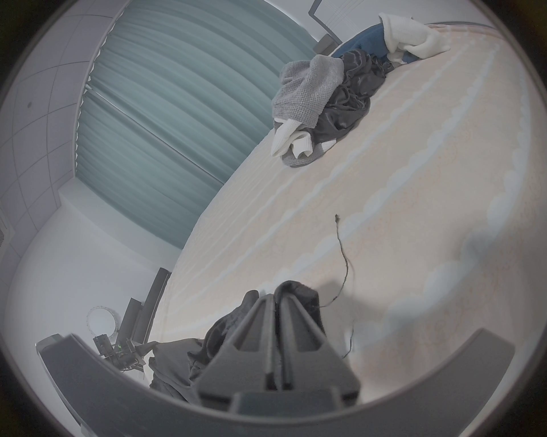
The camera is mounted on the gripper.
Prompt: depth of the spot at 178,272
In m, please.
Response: 0.750 m

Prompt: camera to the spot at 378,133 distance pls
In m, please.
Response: 0.141 m

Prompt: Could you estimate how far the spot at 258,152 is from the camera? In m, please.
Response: 0.797 m

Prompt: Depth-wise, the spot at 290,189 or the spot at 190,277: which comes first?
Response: The spot at 290,189

